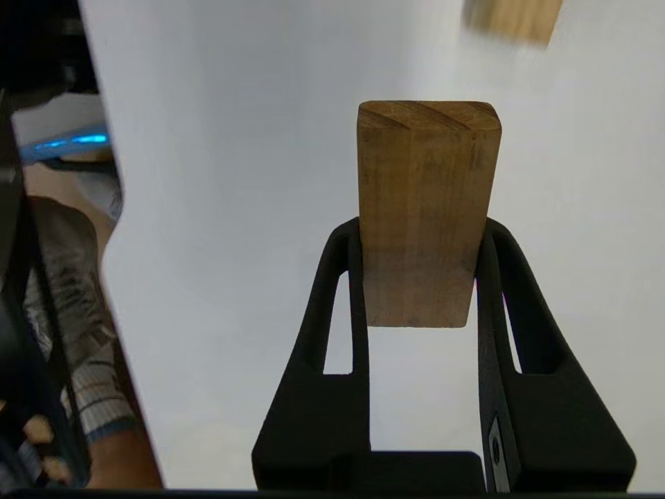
1. Under 0.2m from the camera, point column 157, row 309? (Y/N)
N.
2. Please verify whether the lens is less than 0.2m from point column 395, row 380. (Y/N)
N.
3. Give me the range from the camera to point column 485, row 88. Report lengths in meters.
About 0.248m.
4. Estimate how far from the lens point column 630, row 286 is. Report lengths in meters.
About 0.313m.
